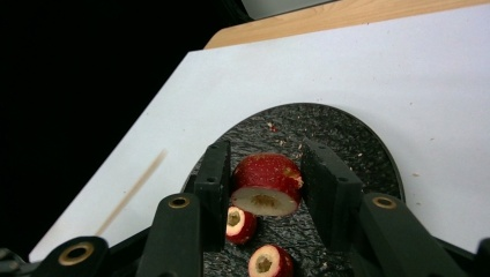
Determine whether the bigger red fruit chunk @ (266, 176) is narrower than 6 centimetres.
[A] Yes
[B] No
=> A
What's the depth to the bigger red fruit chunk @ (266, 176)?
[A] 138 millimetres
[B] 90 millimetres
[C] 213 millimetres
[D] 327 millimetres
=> B
